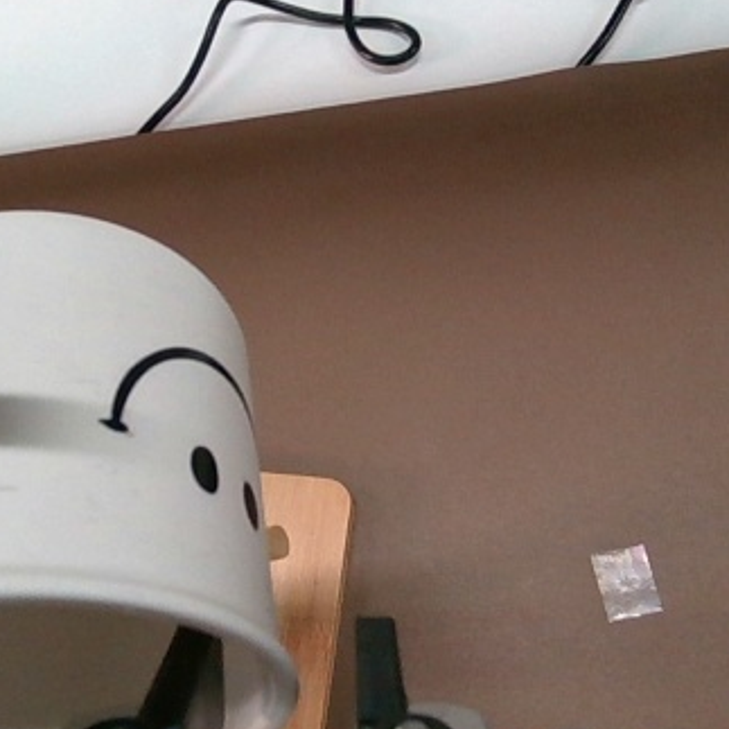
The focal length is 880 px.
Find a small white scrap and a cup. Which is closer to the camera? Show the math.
Small white scrap: pixel (621, 572), depth ≈ 38.6 cm
Cup: pixel (14, 488), depth ≈ 12.5 cm
Depths: 12.5 < 38.6
Closer to the camera: cup
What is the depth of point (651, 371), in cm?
42.0
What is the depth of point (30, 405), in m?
0.135
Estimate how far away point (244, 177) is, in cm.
50.3
